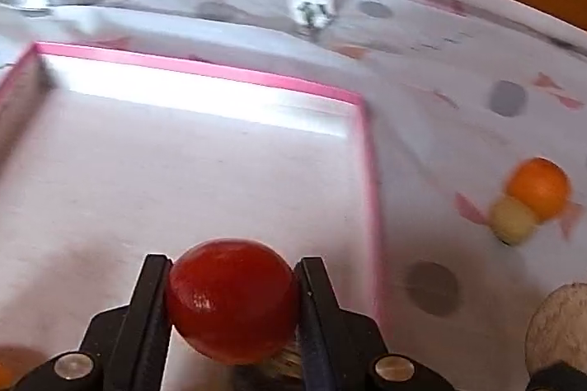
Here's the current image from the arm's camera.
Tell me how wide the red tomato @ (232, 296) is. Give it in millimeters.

28 mm.

